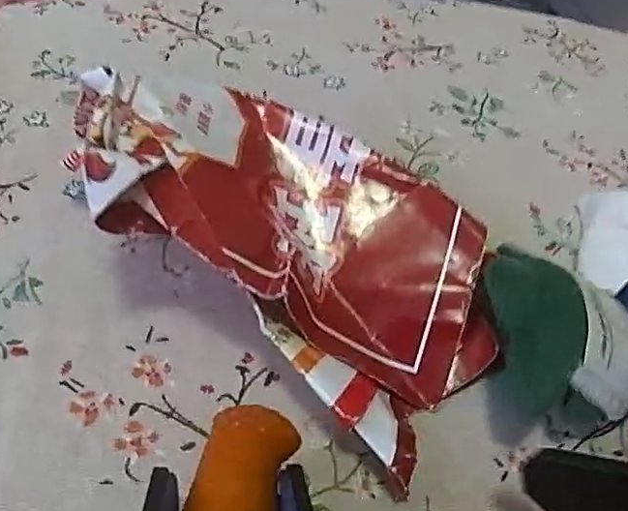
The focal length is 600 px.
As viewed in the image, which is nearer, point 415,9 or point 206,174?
point 206,174

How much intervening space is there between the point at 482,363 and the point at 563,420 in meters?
0.033

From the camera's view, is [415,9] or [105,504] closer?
[105,504]

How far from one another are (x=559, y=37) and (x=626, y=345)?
25.7 cm

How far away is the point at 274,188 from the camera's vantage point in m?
0.175

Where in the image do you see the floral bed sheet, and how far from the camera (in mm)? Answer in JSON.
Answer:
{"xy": [517, 80], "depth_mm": 290}

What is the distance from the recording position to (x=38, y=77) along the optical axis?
232mm

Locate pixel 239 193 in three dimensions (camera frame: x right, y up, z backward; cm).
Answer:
(-2.0, 1.8, -16.5)

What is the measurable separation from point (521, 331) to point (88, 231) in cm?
13.3

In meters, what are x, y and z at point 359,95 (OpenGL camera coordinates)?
(0.021, 0.070, -0.255)

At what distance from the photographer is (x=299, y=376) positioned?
0.162 m

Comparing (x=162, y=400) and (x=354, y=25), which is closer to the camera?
(x=162, y=400)

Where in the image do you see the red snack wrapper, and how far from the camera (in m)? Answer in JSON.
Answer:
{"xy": [323, 245], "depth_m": 0.171}

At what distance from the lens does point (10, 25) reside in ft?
0.848

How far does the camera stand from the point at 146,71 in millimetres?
244

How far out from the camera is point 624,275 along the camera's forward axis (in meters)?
0.187

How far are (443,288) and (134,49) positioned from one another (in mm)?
179

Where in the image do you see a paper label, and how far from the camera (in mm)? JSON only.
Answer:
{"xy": [610, 355], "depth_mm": 144}

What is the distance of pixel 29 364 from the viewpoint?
0.148 m

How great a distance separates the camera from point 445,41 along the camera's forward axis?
0.302 metres
